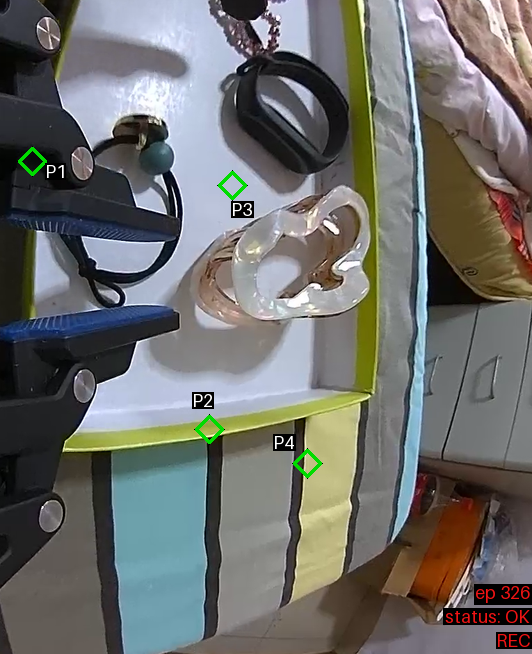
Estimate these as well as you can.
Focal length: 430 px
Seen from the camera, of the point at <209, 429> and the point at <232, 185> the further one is the point at <232, 185>.
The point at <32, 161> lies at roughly 6.5 cm from the camera.
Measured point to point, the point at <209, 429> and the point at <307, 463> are 9.4 cm apart.
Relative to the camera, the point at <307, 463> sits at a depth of 21.8 cm.
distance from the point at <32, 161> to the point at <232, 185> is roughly 12.2 cm
